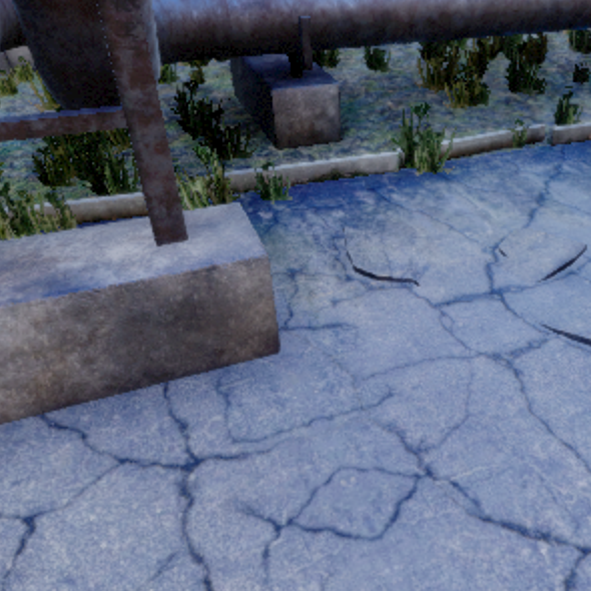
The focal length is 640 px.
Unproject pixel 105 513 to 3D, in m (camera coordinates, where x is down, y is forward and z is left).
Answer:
(0.86, 2.65, 0.71)

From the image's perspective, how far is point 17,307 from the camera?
285 cm

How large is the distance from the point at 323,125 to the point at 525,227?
2124 mm

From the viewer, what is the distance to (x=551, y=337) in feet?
10.7

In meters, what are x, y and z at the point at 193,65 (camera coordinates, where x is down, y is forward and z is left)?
(-2.58, 7.80, 1.06)

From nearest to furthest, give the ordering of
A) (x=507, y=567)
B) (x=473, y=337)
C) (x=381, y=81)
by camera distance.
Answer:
(x=507, y=567) < (x=473, y=337) < (x=381, y=81)

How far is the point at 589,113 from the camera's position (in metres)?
6.16

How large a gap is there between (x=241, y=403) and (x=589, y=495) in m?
1.62

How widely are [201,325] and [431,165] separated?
274 centimetres

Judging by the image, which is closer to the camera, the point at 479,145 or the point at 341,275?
the point at 341,275

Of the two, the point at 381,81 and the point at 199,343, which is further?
the point at 381,81

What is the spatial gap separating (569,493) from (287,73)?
441cm

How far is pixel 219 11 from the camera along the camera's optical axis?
4.99 meters

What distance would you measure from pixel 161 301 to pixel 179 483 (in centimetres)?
80

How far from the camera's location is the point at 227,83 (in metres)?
7.30

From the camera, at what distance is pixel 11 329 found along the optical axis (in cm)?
289

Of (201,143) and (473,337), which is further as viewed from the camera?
(201,143)

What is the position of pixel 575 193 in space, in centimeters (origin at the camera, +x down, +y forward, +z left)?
(-79, 469, -218)

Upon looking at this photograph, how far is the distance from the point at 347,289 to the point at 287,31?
2435 mm

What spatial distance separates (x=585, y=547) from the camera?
87.4 inches

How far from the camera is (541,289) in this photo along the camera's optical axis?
3.66m

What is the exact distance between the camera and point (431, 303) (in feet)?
11.9

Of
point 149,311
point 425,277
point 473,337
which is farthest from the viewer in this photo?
point 425,277
